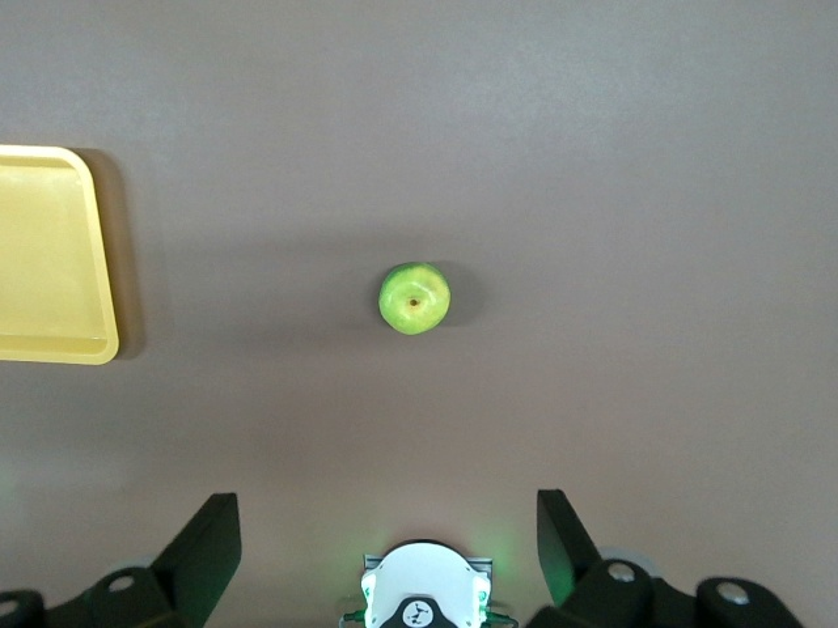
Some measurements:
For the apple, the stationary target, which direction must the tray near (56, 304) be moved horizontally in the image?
Right
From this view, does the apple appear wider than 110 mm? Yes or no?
No
